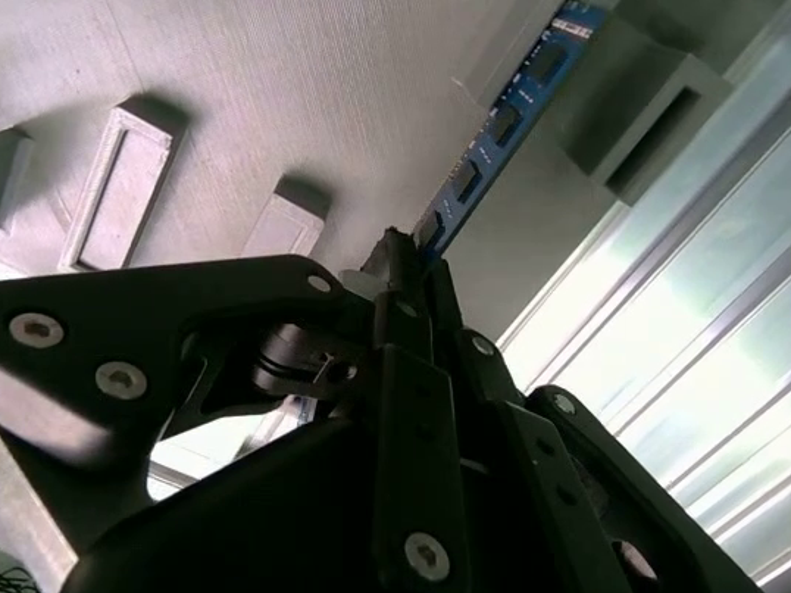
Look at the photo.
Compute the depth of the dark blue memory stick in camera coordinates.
approx. 130 millimeters

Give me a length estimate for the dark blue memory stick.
approx. 67 millimeters

